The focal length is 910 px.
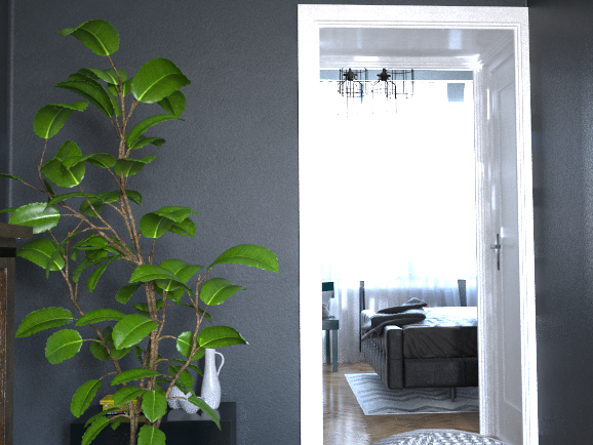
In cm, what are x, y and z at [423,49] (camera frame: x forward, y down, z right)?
(514, -99, 72)

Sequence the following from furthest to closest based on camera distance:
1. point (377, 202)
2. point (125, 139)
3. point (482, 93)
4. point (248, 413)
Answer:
point (377, 202) > point (482, 93) > point (248, 413) > point (125, 139)

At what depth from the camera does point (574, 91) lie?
3719mm

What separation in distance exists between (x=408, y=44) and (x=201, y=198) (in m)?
1.53

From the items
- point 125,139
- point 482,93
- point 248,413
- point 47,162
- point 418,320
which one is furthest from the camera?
point 418,320

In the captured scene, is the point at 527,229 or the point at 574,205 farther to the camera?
the point at 527,229

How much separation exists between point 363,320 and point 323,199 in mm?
1577

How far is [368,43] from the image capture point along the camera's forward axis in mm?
4996

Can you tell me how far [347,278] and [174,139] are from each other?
15.5 ft

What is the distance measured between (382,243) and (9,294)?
6260mm

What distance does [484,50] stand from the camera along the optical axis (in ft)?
16.8

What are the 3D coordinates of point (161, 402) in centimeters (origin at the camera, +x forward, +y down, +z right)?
(317, 62, -46)

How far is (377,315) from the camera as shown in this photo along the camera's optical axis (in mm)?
6492

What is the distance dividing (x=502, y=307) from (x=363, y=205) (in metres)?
3.95

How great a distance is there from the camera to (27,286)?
4353 millimetres

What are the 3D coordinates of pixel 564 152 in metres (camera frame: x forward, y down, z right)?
(3.85, -0.30, 1.16)

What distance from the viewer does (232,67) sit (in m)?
4.40

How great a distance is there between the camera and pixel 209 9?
441 centimetres

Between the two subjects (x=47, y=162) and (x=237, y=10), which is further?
(x=237, y=10)

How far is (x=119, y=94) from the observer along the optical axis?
134 inches

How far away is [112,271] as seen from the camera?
436cm

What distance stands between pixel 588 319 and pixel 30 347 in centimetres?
252
